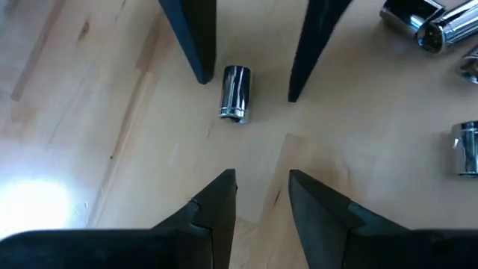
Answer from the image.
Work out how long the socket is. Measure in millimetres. 29 mm.
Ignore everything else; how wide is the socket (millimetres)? 15 mm.
